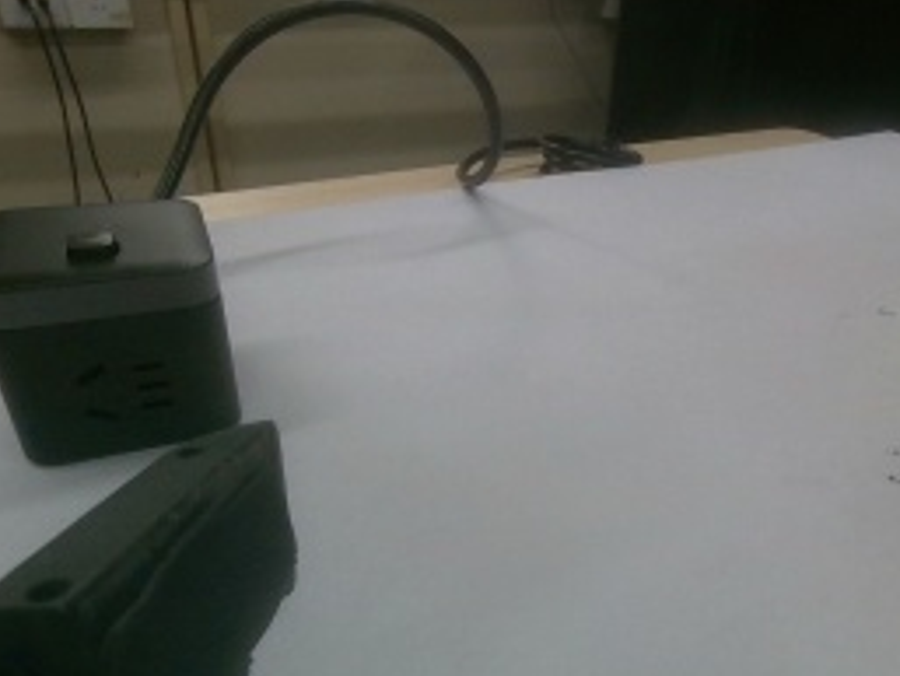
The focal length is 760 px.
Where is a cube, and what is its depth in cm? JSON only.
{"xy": [103, 327], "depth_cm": 20.5}
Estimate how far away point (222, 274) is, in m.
0.333
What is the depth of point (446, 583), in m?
0.196
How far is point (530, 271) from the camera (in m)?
0.361
